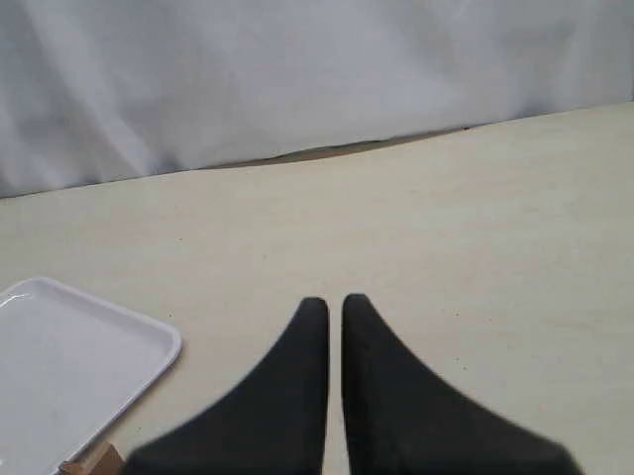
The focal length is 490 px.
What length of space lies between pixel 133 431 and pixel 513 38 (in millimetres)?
601

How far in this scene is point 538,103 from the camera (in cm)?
67.1

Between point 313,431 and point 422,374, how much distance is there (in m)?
0.03

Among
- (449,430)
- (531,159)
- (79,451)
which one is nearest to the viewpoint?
(449,430)

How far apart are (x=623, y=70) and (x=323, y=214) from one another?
44.6 cm

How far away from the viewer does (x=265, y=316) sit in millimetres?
434

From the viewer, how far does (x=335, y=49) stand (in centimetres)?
62.3

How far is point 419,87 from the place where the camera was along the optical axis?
0.65 m

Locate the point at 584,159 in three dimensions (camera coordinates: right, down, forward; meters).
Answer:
(0.315, -0.067, 0.576)

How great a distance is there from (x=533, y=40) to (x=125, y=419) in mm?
616

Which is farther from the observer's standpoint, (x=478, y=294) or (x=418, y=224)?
(x=418, y=224)

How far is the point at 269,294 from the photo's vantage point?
46.0cm

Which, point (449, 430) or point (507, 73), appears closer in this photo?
point (449, 430)

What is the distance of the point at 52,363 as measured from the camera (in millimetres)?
429

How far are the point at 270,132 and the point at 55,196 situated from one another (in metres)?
0.35

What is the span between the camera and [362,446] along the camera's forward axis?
0.259 ft

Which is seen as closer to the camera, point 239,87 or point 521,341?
point 521,341

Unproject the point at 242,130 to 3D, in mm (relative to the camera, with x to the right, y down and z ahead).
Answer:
(-104, -123, 689)

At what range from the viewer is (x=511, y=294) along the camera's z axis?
40.6 cm

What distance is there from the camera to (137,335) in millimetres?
441

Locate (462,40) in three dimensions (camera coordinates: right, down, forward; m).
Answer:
(0.185, -0.224, 0.620)

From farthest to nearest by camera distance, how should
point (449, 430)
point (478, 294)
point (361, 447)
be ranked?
point (478, 294), point (361, 447), point (449, 430)

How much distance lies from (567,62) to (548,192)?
0.22 metres
